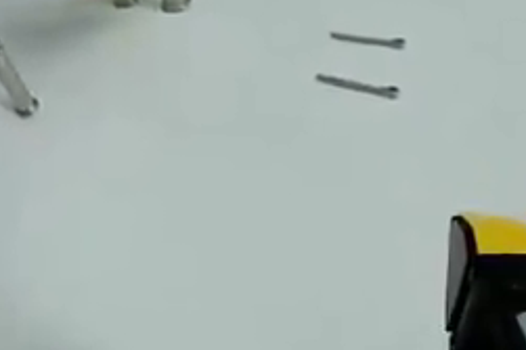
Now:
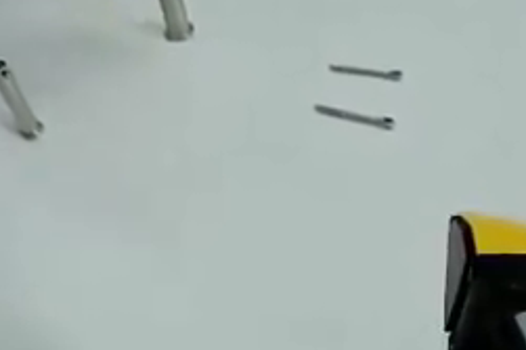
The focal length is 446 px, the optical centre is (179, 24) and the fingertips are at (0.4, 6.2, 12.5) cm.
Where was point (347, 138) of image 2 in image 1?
[349, 109]
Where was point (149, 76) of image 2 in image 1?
[146, 49]
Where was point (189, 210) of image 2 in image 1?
[189, 187]
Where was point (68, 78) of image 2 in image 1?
[64, 53]
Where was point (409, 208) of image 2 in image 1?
[413, 183]
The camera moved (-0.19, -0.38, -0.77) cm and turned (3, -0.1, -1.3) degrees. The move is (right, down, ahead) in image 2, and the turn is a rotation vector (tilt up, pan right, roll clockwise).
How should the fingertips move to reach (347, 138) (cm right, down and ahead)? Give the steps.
Same point in image 1: (349, 109)
Lens distortion: too large to triangulate
Depth ≈ 24.6 cm
Right of the camera ≈ 9.9 cm
Down from the camera ≈ 6.8 cm
From the fingertips = (right, down, depth) − fingertips = (9.9, 6.8, 24.6) − (0.4, 6.2, 12.5) = (9.5, 0.6, 12.1) cm
Between the fingers? no
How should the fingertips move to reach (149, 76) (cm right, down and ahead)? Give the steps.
Same point in image 1: (146, 49)
Lens distortion: small
Corrected for the turn = (146, 49) rotated by (-3, 0.1, 1.3) degrees = (146, 72)
Parallax in y = 72 − 76 = -4 px, too small to triangulate
Depth ≈ 34.5 cm
Right of the camera = (x − centre x) × depth ÷ focal length = (149 − 179) × 34.5 ÷ 446 = -2.3 cm
Down from the camera = (y − centre y) × depth ÷ focal length = (76 − 24) × 34.5 ÷ 446 = 4.0 cm
From the fingertips = (right, down, depth) − fingertips = (-2.3, 4.0, 34.5) − (0.4, 6.2, 12.5) = (-2.7, -2.2, 22.0) cm
Between the fingers? no
